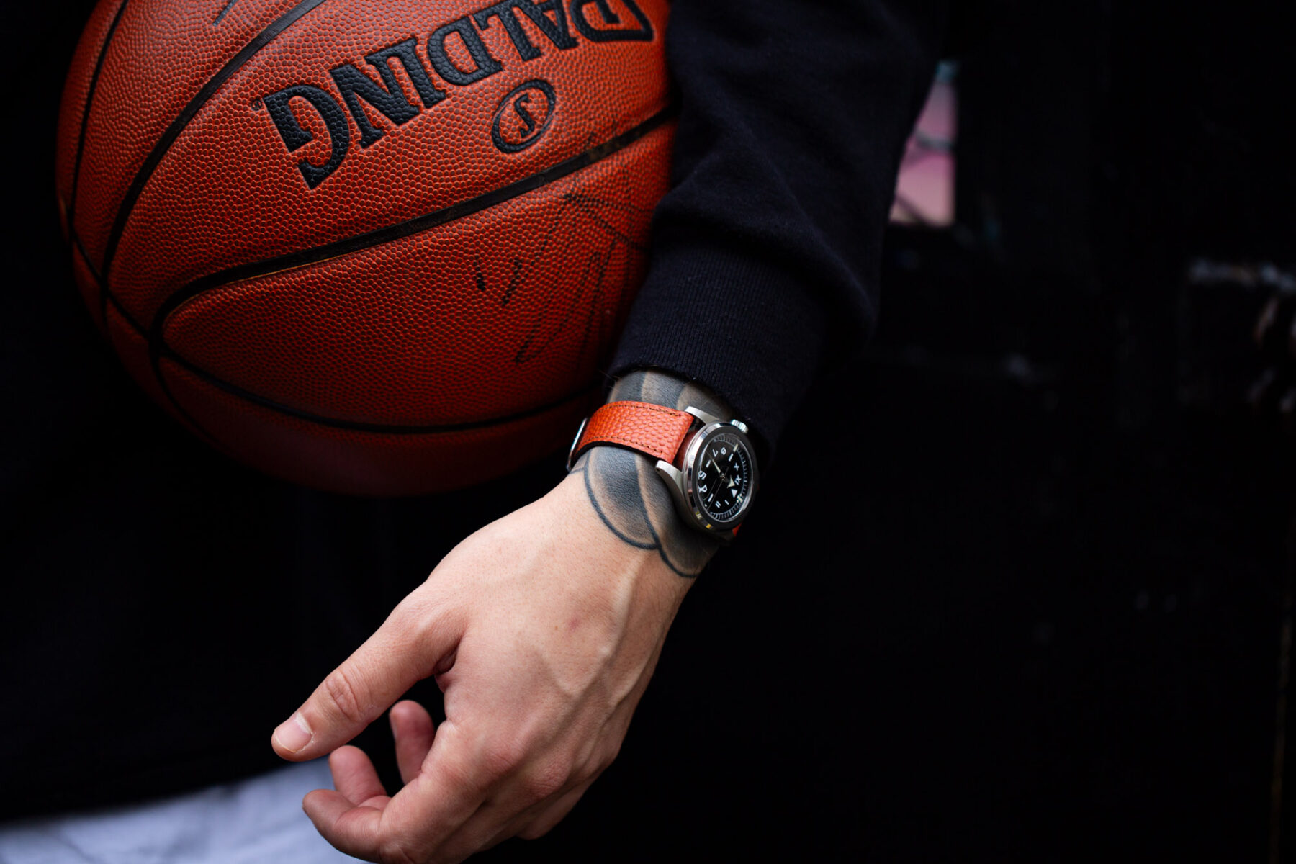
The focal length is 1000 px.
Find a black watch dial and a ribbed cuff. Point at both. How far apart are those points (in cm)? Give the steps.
Black watch dial: at (723, 477), depth ~ 36.5 cm
Ribbed cuff: at (729, 332), depth ~ 36.1 cm
Gap in the image plane ~ 5.2 cm
Depth gap = 36.5 - 36.1 = 0.4 cm
Total distance = sqrt(gap in the image plane**2 + depth gap**2) = sqrt(5.2**2 + 0.4**2) = 5.2 cm
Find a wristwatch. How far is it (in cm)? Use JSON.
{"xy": [683, 457], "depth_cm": 35.1}
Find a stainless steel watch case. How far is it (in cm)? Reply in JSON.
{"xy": [688, 468], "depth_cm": 35.0}
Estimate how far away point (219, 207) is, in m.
0.36
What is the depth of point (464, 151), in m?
0.36
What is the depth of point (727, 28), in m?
0.40
